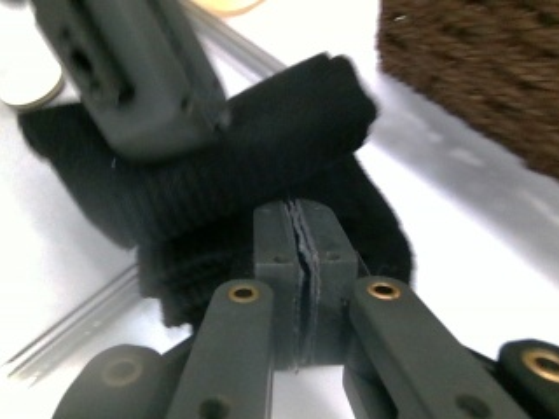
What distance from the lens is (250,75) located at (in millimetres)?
191

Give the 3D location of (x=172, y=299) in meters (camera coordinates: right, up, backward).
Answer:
(-0.027, -0.023, -0.093)

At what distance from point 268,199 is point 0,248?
0.13 metres

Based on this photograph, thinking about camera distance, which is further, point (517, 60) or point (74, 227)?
point (74, 227)

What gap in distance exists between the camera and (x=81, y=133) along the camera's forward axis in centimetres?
9.0

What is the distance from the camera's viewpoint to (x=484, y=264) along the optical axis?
135 millimetres

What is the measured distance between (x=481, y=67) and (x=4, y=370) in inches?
8.04

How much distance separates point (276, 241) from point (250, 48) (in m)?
0.16

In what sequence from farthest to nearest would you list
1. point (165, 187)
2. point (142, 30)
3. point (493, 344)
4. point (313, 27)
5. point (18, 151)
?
1. point (313, 27)
2. point (18, 151)
3. point (493, 344)
4. point (165, 187)
5. point (142, 30)

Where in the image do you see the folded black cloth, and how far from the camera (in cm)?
[297, 114], 9.7 cm

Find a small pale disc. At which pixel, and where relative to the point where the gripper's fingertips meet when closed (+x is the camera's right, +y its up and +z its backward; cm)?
(32, 89), offset (-13.7, 7.2, -8.6)

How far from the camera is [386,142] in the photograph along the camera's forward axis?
164 mm

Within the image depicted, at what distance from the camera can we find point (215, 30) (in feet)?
0.69

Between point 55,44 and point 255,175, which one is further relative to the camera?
point 255,175

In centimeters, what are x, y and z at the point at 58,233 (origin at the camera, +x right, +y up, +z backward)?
(-9.5, -1.0, -15.7)

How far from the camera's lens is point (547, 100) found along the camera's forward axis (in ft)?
0.43

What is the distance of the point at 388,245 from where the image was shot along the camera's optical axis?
105 mm

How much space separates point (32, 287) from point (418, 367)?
0.15 m

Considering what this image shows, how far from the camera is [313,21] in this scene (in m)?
0.21
